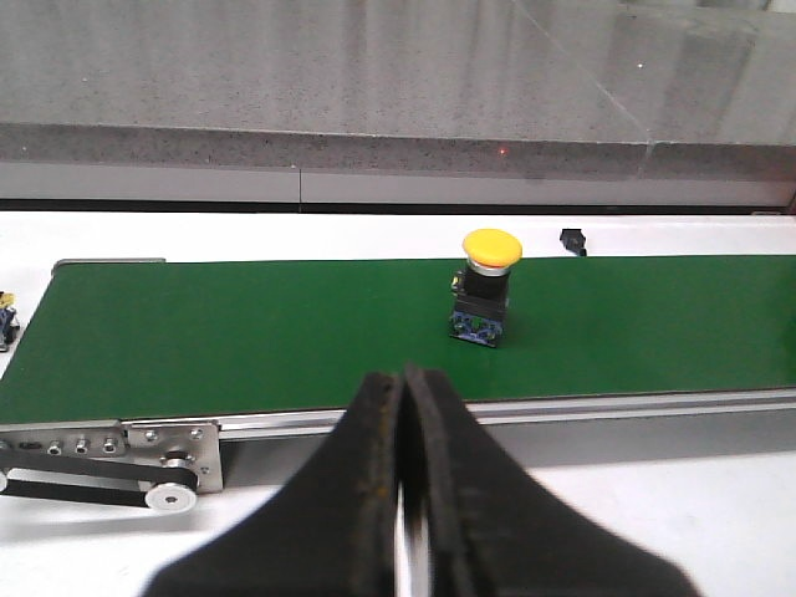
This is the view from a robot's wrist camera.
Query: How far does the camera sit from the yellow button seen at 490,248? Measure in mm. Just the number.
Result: 385
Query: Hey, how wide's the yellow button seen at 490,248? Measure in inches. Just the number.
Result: 1.4
